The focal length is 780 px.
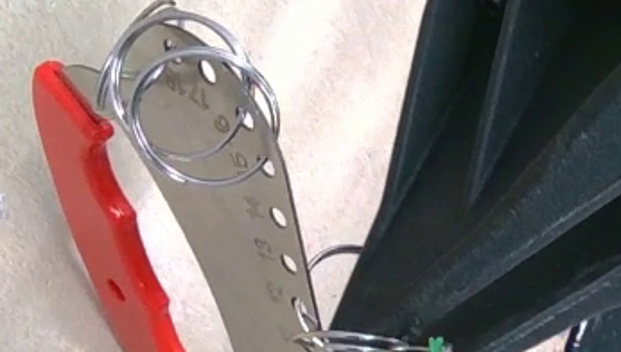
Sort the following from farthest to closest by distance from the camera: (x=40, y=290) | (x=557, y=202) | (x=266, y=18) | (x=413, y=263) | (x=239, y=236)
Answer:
(x=266, y=18) > (x=40, y=290) > (x=239, y=236) > (x=413, y=263) > (x=557, y=202)

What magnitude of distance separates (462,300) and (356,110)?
16.0cm

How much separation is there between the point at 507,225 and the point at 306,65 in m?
0.16

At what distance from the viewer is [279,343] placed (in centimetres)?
19.0

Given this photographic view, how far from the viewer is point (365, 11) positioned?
29.2 centimetres

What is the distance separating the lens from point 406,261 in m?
0.14

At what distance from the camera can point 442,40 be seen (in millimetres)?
149

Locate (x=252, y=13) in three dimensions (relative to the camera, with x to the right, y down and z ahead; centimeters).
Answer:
(-1.7, -5.1, 26.4)

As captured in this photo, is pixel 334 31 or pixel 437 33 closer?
pixel 437 33

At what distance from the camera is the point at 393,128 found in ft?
0.97

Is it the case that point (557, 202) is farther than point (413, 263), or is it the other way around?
point (413, 263)

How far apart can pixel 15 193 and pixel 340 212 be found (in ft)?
0.34

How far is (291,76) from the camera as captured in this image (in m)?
0.27

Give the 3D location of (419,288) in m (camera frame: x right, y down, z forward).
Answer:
(0.019, 0.019, 0.134)

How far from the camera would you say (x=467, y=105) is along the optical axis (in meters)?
0.15

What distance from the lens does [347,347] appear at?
0.474 ft

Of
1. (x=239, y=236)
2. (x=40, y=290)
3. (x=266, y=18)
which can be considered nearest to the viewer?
(x=239, y=236)

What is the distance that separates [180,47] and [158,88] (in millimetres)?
13

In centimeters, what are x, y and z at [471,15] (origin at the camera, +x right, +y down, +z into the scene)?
(3.1, -3.1, 15.0)

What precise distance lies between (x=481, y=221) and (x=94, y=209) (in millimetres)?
104

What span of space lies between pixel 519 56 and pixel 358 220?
15.8cm

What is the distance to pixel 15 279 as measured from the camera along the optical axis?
0.22m
